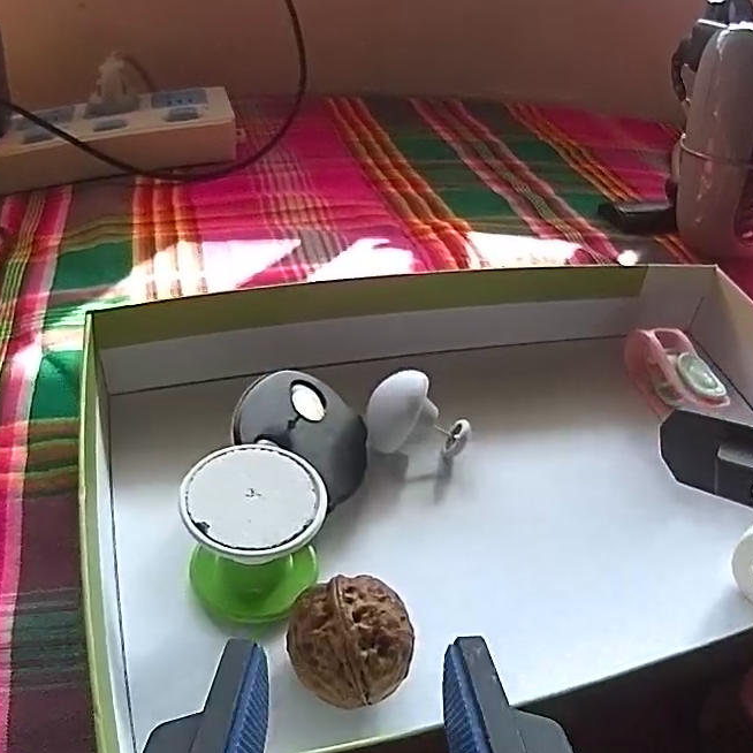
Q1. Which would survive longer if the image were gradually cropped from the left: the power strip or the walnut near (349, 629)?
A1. The walnut.

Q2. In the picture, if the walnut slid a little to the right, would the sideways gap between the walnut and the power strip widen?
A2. Yes.

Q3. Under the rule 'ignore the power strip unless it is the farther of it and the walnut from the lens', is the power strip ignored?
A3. No.

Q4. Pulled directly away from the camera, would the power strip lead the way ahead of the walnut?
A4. Yes.

